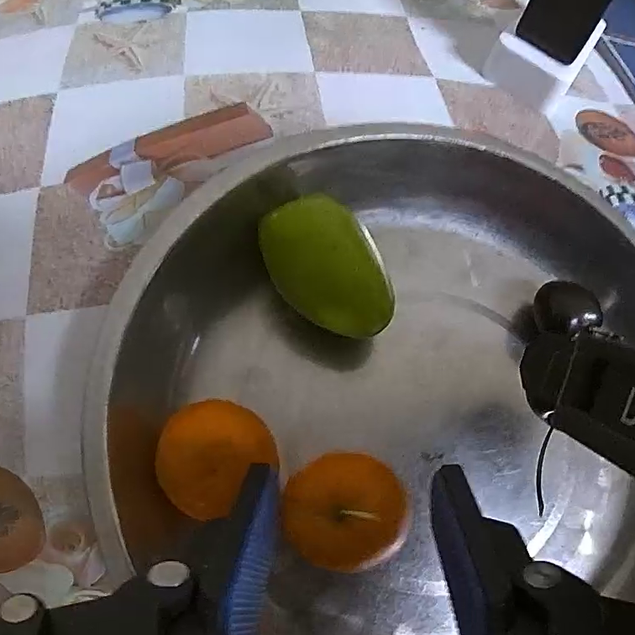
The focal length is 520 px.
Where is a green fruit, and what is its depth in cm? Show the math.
Position in the image: (323, 263)
Opposite edges: (296, 199), (354, 338)
Apparent size = √((354 − 296)² + (338 − 199)²) = 151 px
Physical size ≈ 5.1 cm
Depth = focal length × physical size ÷ apparent size = 520 × 5.1 ÷ 151 = 17.6 cm
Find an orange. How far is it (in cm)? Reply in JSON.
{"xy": [207, 448], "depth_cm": 13.9}
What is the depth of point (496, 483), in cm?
18.1
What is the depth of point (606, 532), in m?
0.18
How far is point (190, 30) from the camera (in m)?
0.24
